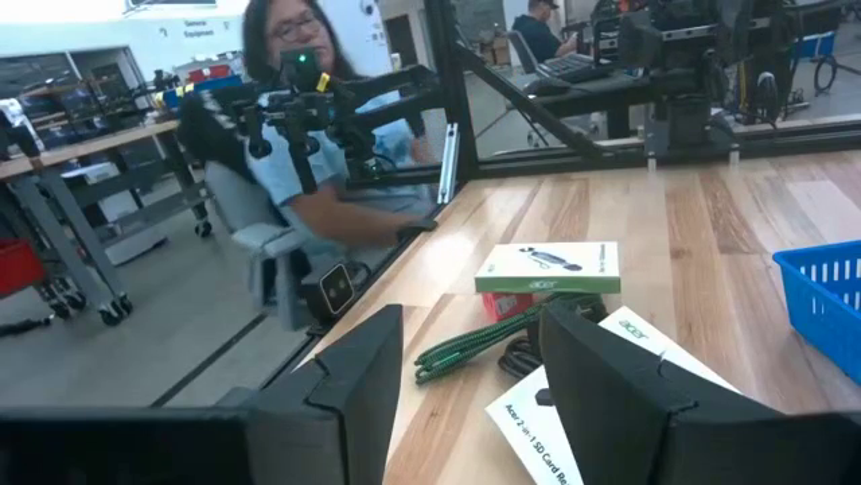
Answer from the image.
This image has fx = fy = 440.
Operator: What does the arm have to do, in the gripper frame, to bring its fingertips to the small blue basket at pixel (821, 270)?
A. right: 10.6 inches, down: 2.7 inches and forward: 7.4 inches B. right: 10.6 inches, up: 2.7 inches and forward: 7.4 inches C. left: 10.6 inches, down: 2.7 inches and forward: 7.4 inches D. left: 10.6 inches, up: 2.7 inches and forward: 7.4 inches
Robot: A. right: 10.6 inches, down: 2.7 inches and forward: 7.4 inches
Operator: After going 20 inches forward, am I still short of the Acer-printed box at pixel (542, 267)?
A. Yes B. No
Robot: B. No
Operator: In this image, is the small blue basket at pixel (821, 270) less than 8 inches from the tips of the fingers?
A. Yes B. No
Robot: B. No
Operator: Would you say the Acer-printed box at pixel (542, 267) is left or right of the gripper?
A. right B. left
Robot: A. right
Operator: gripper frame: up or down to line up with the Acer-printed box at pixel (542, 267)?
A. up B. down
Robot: B. down
